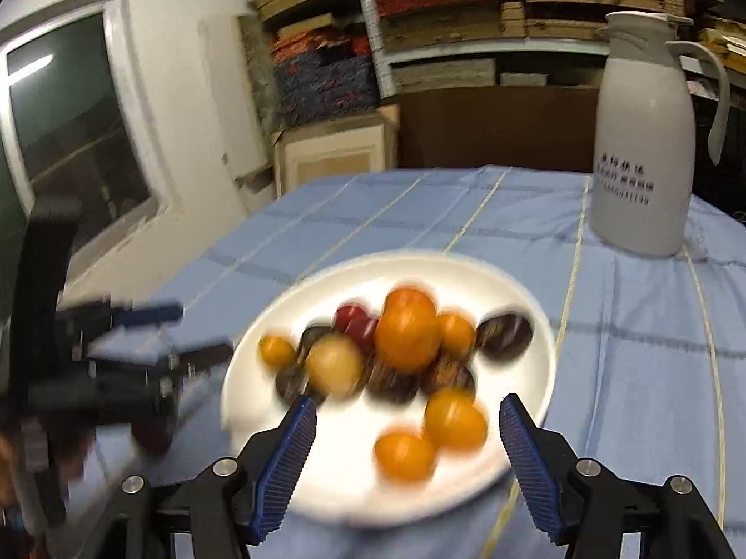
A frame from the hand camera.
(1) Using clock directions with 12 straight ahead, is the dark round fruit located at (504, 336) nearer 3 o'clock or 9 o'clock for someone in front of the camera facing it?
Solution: 9 o'clock
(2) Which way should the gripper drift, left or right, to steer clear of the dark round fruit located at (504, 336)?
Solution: left
